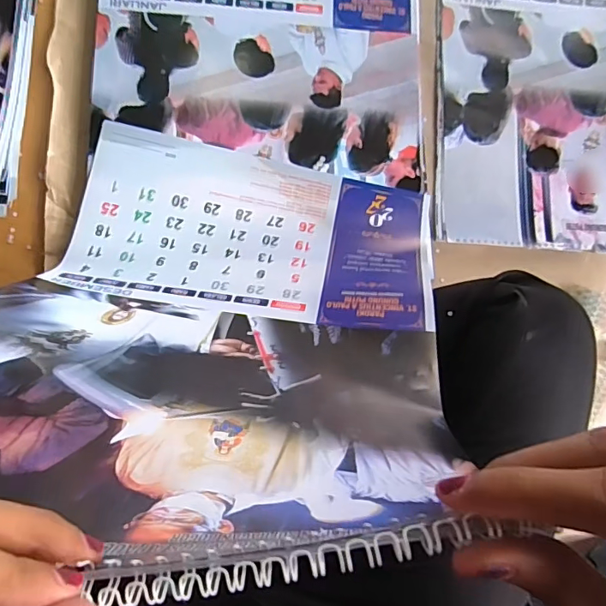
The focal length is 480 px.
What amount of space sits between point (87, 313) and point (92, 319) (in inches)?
0.43

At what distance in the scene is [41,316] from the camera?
1.235 ft

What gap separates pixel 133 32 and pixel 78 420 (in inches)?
19.03

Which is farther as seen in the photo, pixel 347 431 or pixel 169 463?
pixel 347 431

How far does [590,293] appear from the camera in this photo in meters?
0.59

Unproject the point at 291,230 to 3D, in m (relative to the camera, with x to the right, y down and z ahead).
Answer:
(-0.015, -0.077, 0.539)

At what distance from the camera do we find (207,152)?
0.55 meters

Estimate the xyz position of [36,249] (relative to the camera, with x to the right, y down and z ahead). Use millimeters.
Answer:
(-294, -56, 517)

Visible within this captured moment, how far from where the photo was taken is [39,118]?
54.5 cm

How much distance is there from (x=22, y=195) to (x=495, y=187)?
54.6 centimetres

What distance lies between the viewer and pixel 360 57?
23.77 inches

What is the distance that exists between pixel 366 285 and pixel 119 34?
40.8 centimetres

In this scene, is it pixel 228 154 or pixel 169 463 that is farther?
pixel 228 154

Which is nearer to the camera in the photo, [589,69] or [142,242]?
[142,242]

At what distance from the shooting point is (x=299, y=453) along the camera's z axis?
27.4 centimetres

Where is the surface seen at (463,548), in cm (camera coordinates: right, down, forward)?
(4.6, 7.1, 13.6)

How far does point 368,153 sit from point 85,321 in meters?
0.37

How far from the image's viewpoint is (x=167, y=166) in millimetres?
541

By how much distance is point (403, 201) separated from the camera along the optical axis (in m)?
0.57

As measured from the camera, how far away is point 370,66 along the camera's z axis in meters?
0.60

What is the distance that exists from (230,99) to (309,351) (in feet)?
1.08

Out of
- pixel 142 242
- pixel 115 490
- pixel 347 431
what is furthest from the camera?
pixel 142 242

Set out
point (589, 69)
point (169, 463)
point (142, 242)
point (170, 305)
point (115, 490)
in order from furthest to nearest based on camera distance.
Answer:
1. point (589, 69)
2. point (142, 242)
3. point (170, 305)
4. point (169, 463)
5. point (115, 490)
